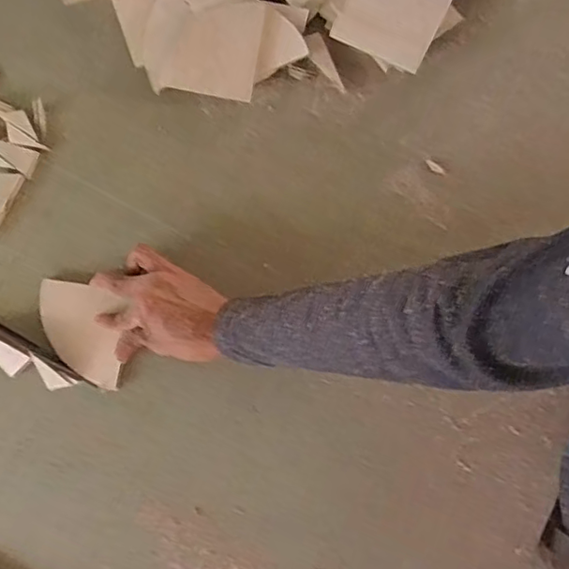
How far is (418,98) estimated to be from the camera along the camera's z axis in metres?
0.611

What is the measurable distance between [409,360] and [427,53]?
0.375 m

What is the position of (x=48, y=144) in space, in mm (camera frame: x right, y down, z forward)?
(-257, -152, 631)

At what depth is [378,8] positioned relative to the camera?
0.597 m

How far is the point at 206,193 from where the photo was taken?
2.046 ft

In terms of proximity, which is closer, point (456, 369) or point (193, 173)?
point (456, 369)

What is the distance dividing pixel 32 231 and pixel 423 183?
1.371 feet

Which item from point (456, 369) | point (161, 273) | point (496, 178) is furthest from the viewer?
point (496, 178)

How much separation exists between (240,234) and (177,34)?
0.221 meters

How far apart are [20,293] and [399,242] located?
1.315 ft

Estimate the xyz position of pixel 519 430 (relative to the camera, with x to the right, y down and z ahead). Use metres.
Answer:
(0.231, 0.144, 0.558)

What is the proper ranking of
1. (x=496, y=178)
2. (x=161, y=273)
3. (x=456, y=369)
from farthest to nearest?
1. (x=496, y=178)
2. (x=161, y=273)
3. (x=456, y=369)

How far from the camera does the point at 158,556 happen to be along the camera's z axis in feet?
1.830

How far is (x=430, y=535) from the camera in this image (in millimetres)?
550

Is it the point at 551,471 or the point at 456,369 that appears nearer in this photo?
the point at 456,369

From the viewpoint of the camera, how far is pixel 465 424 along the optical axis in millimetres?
563

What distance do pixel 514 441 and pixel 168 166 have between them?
1.502 feet

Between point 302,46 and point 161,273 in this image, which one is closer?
point 161,273

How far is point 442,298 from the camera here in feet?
1.222

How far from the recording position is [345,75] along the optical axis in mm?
624

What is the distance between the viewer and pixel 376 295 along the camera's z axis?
41.3 cm

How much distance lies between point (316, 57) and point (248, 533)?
50.4 cm

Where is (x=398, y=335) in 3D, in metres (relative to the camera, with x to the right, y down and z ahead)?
(0.081, 0.035, 0.401)
